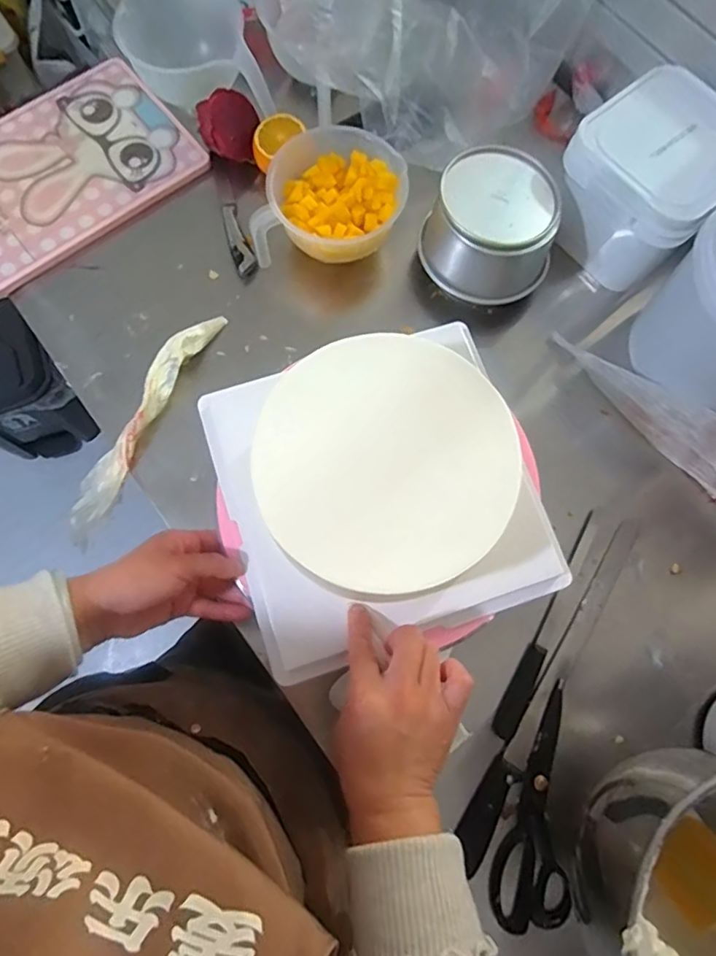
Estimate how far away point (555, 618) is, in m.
0.604
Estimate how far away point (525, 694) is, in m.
0.582
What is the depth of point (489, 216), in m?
0.615
